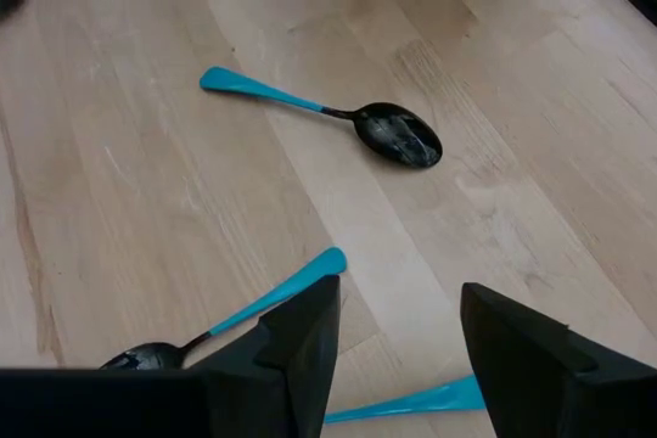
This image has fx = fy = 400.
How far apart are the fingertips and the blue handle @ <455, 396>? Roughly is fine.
0.14 m
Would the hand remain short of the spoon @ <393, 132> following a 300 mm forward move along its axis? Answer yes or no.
no
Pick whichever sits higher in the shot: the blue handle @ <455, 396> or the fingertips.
the fingertips
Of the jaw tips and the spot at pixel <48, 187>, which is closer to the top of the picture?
the spot at pixel <48, 187>
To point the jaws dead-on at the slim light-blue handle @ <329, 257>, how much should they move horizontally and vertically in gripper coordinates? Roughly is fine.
left 0.04 m / down 0.06 m
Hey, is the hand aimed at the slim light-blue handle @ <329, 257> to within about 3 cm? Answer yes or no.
no
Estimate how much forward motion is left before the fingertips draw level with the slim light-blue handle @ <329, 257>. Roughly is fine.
0.14 m
